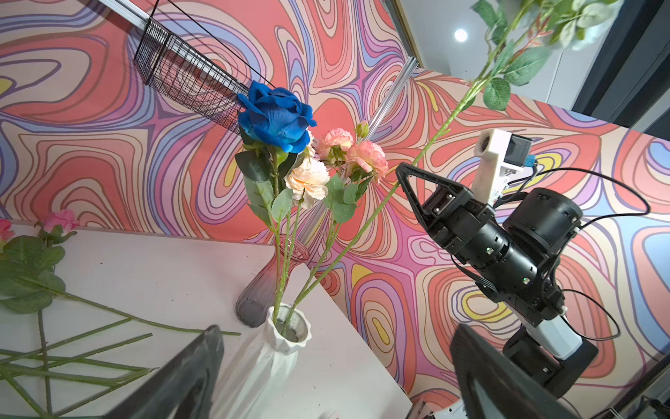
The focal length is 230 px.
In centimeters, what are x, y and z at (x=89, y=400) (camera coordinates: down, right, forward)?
(25.4, -34.7, 32.8)

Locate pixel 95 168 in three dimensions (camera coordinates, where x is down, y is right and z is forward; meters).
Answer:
(-0.079, -0.553, 0.536)

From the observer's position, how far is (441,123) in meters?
0.889

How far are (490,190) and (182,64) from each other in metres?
0.660

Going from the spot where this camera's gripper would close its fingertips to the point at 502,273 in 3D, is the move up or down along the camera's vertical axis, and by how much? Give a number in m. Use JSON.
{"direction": "down", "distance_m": 0.027}

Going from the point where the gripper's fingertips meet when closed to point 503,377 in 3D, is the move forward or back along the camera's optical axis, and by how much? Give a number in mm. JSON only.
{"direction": "back", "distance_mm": 29}

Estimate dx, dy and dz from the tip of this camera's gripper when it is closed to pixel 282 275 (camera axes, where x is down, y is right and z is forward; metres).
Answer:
(0.046, -0.081, 0.252)

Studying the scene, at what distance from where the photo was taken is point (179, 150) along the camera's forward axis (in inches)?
24.87

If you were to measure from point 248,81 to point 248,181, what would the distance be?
0.515m

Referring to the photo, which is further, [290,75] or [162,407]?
[290,75]

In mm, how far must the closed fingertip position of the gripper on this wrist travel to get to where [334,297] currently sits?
965

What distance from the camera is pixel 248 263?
0.802 m

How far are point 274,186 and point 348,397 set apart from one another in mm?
579

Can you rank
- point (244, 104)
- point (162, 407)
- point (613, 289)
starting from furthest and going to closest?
1. point (613, 289)
2. point (244, 104)
3. point (162, 407)

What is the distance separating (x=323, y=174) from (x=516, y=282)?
27.4 centimetres

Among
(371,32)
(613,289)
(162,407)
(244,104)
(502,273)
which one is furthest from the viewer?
(371,32)

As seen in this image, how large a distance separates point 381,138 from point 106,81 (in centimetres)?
86.3

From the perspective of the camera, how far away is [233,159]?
743mm

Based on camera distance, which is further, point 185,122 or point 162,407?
point 185,122

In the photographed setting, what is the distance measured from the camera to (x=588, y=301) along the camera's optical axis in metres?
0.600

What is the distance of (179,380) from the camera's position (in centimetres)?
7.3

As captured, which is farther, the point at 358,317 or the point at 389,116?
the point at 389,116

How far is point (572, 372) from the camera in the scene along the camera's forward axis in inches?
15.28

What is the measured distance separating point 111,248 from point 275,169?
54.9 centimetres

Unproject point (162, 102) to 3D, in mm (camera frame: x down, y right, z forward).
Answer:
(-230, -419, 559)

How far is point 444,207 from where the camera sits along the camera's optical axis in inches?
11.02

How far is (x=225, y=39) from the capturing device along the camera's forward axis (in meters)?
0.578
